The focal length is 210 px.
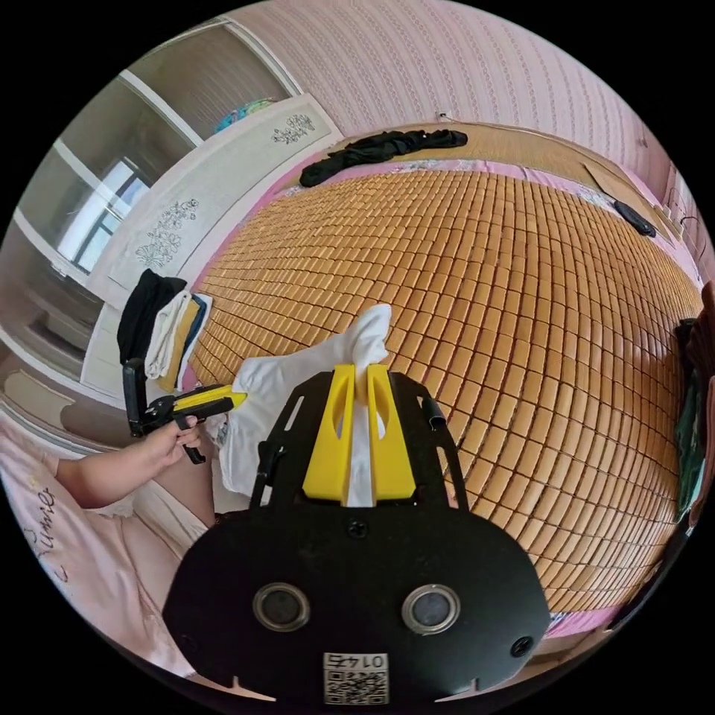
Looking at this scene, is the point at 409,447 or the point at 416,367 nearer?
the point at 409,447

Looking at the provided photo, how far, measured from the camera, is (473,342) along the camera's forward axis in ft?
0.778

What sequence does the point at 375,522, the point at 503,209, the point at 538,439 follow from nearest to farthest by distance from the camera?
the point at 375,522
the point at 538,439
the point at 503,209

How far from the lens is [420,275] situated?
0.995 feet

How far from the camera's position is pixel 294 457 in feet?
0.219

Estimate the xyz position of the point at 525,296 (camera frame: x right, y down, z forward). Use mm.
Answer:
(231, -94, 226)

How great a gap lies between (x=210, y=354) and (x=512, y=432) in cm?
62.1

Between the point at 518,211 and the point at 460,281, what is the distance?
0.248 m

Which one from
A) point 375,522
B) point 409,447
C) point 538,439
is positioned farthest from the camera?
point 538,439

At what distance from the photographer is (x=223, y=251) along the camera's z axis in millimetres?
766

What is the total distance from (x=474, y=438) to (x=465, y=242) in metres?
0.307

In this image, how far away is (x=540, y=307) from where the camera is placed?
0.695 feet

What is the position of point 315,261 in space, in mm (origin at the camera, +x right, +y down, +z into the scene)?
(-94, -222, 414)

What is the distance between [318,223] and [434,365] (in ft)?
1.628

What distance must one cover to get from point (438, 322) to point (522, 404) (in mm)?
147

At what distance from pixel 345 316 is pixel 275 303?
18.5cm

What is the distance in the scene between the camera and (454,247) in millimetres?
297

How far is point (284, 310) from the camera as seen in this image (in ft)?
1.287

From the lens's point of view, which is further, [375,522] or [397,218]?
[397,218]

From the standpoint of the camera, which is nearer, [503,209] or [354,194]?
[503,209]

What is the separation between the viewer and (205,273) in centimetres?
75.3

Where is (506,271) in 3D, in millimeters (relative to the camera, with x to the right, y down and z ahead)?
(221, -139, 248)

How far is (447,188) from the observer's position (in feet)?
1.207
